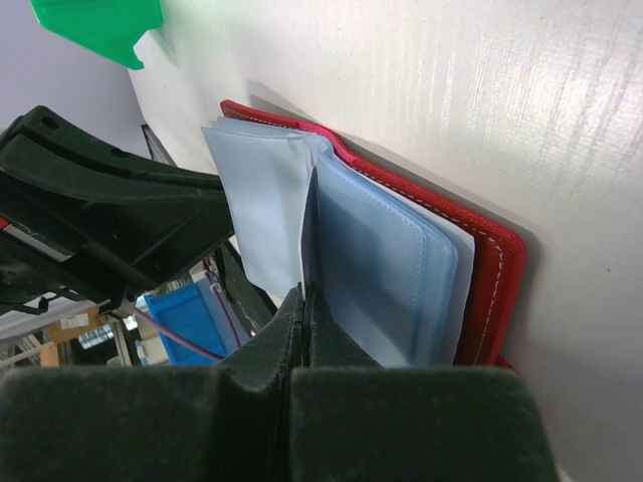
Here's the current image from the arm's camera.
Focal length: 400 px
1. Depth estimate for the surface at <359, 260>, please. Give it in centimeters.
13.3 cm
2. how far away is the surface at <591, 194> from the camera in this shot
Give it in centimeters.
7.0 cm
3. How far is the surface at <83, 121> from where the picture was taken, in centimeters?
65.7 cm
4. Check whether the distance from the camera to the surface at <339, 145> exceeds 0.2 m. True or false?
False
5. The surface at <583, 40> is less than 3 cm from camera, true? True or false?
False
